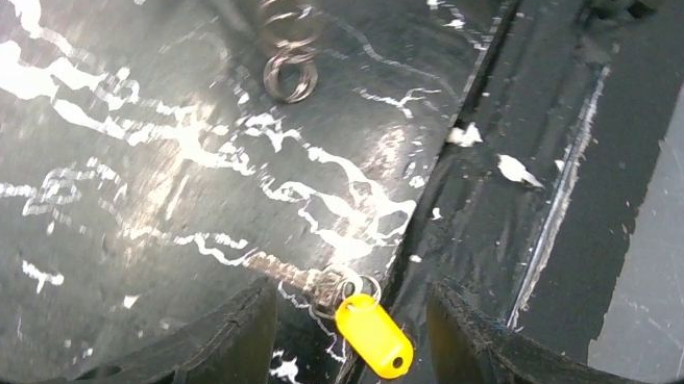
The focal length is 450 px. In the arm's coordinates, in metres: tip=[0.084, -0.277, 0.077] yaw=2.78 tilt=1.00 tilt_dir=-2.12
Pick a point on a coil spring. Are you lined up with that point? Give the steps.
Coil spring: at (292, 50)
Where the gripper would land if it went straight down: (313, 284)
Gap right in the picture ≈ -0.012 m
Gap up in the picture ≈ 0.111 m
Picture right, in the arm's axes = (cos(yaw), sin(yaw)) = (cos(2.78), sin(2.78)) = (-0.935, 0.354)
Picture up, in the arm's axes = (-sin(yaw), cos(yaw)) = (-0.354, -0.935)
Move = gap right · picture right + gap up · picture up = -0.012 · (-0.935, 0.354) + 0.111 · (-0.354, -0.935) = (-0.028, -0.108) m
Target = tip + move = (0.084, -0.277) + (-0.028, -0.108) = (0.056, -0.385) m
Distance to move = √((-0.028)² + (-0.108)²) = 0.112 m
Lined up (within 0.02 m)? 0.112 ≥ 0.02, so no
